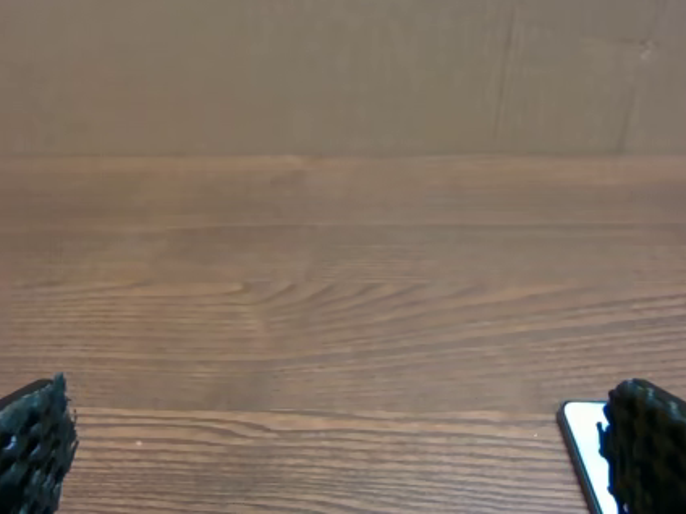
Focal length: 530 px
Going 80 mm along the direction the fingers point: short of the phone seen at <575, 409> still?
yes
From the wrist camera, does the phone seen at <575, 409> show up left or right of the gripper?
right
